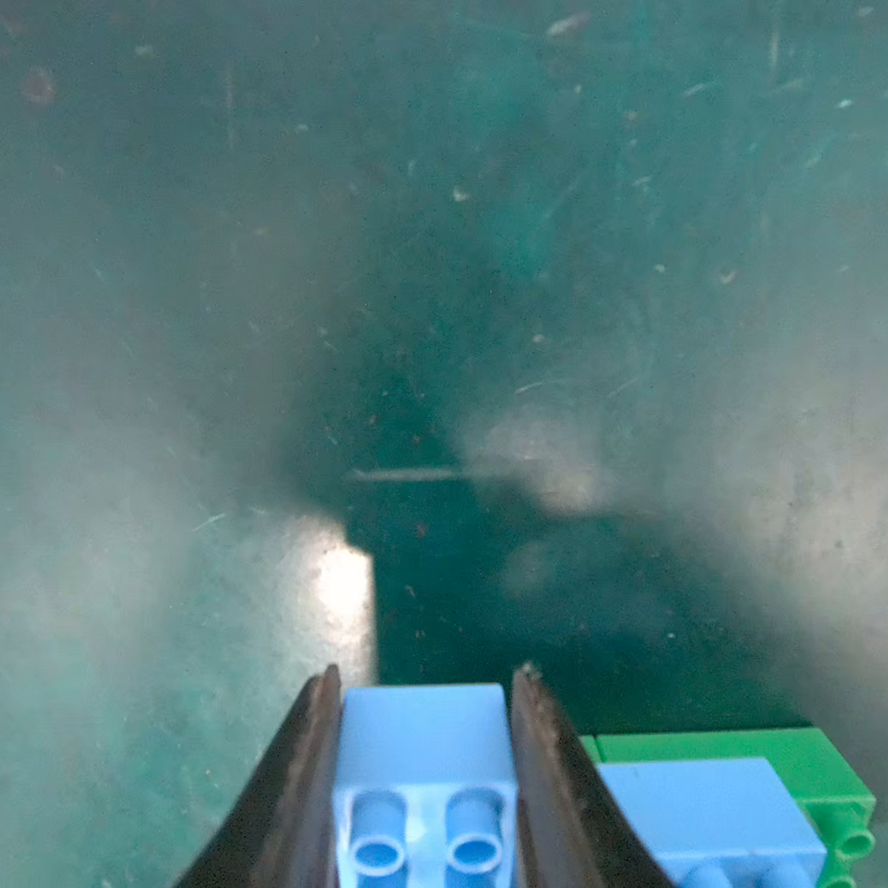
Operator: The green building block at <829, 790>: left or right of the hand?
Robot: Right
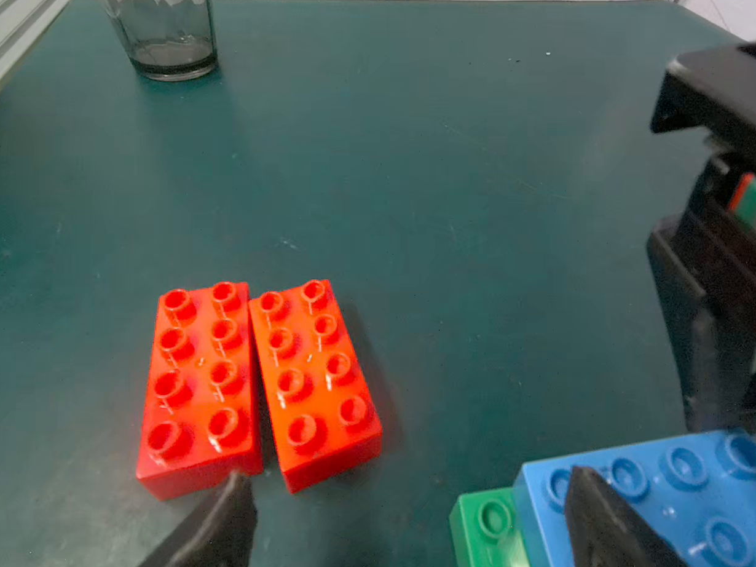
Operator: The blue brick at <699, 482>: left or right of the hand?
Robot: Right
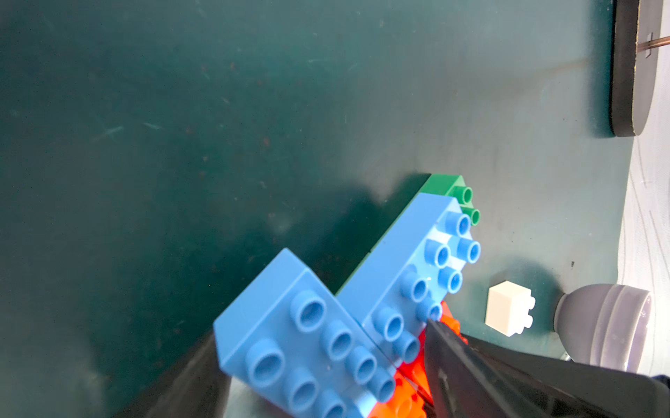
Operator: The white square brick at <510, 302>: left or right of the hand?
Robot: Right
